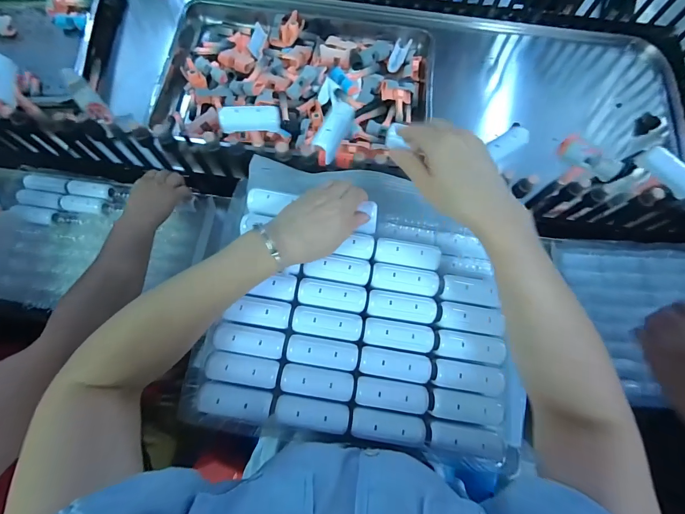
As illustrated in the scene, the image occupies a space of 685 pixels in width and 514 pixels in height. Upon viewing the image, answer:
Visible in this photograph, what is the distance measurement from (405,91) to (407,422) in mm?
657

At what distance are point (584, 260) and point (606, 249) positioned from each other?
48mm

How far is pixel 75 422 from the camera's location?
25.3 centimetres

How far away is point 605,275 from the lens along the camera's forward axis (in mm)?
612

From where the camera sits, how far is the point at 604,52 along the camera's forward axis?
3.008 feet

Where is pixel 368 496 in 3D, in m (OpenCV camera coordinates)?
(0.020, 0.186, 0.265)

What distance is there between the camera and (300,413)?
0.342 m

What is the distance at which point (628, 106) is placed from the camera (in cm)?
93.0

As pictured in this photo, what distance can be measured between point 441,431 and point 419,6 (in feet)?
3.234

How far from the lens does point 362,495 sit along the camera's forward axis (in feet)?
0.870

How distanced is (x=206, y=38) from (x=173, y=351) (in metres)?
0.808

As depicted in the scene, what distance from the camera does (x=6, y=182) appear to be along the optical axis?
2.100ft

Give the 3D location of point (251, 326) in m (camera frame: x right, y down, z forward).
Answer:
(-0.097, 0.074, 0.362)

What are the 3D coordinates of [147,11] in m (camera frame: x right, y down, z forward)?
(-0.520, -0.654, 0.903)

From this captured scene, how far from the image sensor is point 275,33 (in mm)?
793

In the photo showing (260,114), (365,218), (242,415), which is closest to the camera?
(242,415)

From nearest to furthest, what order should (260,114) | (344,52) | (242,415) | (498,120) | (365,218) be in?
(242,415) < (365,218) < (260,114) < (344,52) < (498,120)

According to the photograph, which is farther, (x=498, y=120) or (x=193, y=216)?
(x=498, y=120)

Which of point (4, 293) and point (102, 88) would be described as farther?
point (102, 88)

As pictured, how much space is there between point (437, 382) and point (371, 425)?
0.269 ft

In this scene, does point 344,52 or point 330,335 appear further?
point 344,52

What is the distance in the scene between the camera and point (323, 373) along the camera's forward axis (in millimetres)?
355

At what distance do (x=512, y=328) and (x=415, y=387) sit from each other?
115 millimetres
